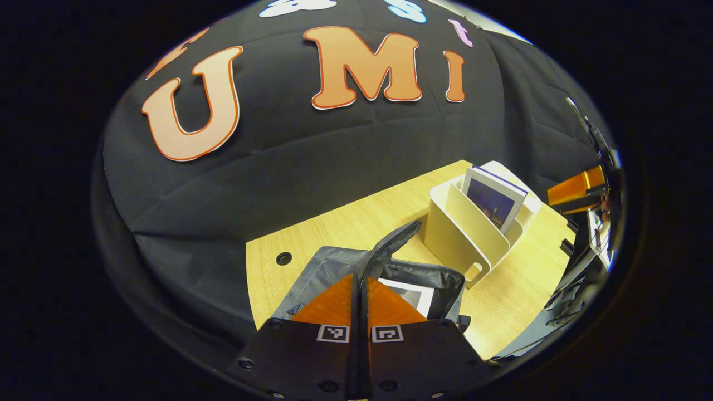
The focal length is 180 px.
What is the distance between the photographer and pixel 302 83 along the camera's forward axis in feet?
1.02

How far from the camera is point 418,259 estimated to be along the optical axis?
45.2cm

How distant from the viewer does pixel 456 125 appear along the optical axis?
2.134ft

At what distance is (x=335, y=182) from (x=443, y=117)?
1.782ft

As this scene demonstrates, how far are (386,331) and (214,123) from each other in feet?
1.58

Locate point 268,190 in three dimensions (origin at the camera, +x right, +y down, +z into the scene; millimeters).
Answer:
(-254, -46, 475)

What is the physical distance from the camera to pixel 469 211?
14.88 inches

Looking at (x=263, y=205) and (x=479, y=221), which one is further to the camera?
(x=263, y=205)

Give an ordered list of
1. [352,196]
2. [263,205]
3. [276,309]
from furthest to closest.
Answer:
[352,196] → [263,205] → [276,309]

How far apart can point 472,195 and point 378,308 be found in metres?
0.43

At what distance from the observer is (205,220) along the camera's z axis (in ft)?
1.37

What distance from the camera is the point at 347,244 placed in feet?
1.73

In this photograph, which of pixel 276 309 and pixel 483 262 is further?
pixel 276 309

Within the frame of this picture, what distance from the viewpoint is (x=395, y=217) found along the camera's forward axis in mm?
589

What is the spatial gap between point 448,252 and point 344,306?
380 mm

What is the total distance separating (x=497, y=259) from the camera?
30.8 centimetres

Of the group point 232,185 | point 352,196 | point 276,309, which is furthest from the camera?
point 352,196

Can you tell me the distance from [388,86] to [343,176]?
36.1 centimetres

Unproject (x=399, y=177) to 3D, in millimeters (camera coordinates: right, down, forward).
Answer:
(183, -128, 710)

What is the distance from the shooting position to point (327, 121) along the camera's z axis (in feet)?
1.36

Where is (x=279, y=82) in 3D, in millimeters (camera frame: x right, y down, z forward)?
(-171, -314, 283)

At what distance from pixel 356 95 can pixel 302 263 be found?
1.849 ft

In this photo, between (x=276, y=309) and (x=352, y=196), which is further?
(x=352, y=196)
